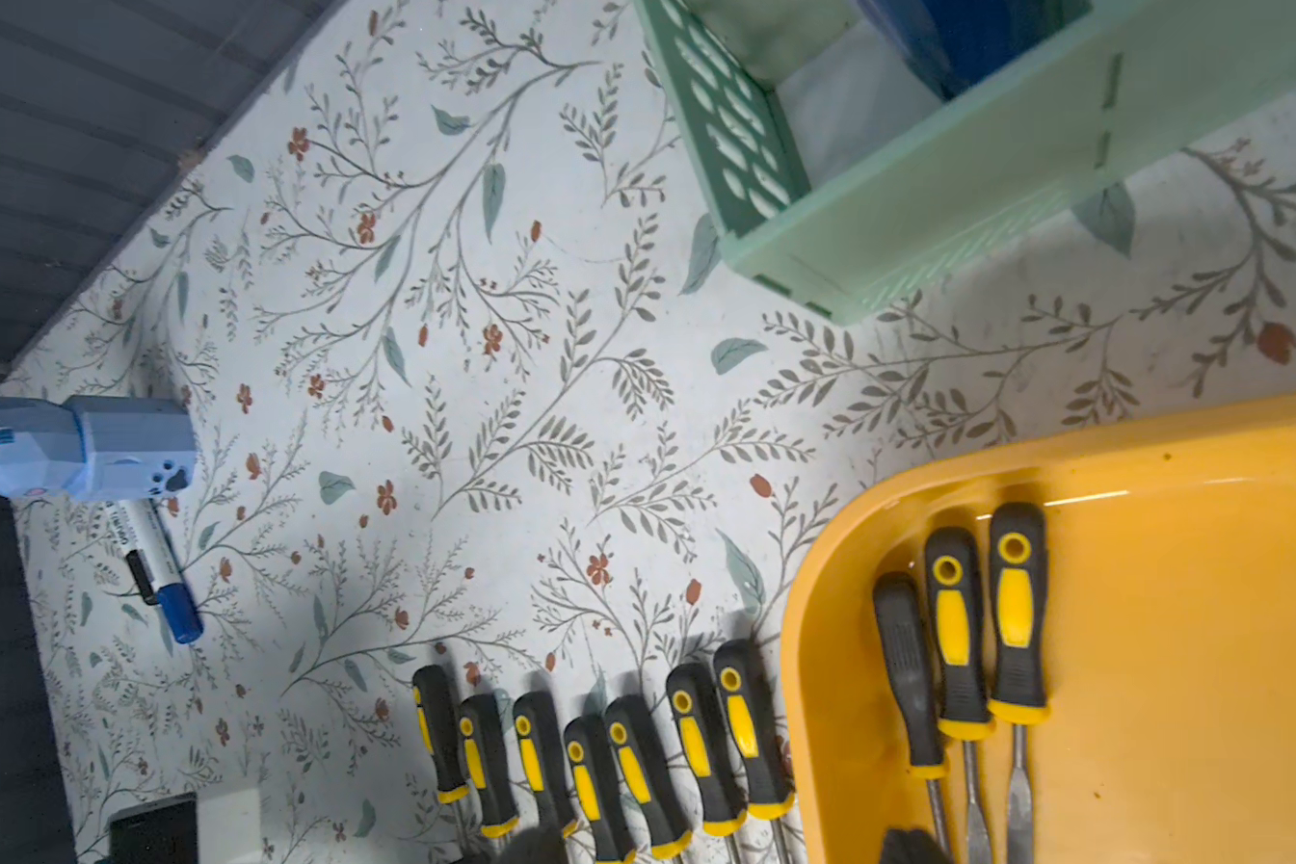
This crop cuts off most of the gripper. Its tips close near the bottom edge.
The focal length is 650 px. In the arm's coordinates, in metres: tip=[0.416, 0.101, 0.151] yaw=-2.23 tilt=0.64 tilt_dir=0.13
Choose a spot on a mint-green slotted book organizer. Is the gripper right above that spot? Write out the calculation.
Mint-green slotted book organizer: at (1196, 40)
Where the gripper would land: (913, 655)
Offset right in the picture: about 0.063 m
Offset up in the picture: about 0.134 m
Picture right, in the arm's axes = (cos(yaw), sin(yaw)) = (cos(-2.23), sin(-2.23)) = (-0.612, -0.790)
Picture up, in the arm's axes = (-sin(yaw), cos(yaw)) = (0.790, -0.612)
Move = offset right * picture right + offset up * picture up = 0.063 * (-0.612, -0.790) + 0.134 * (0.790, -0.612) = (0.067, -0.132) m
Target = tip + move = (0.416, 0.101) + (0.067, -0.132) = (0.483, -0.031) m
Distance to move = sqrt(0.067^2 + (-0.132)^2) = 0.148 m
Lined up (within 0.02 m)? 0.148 >= 0.02, so no
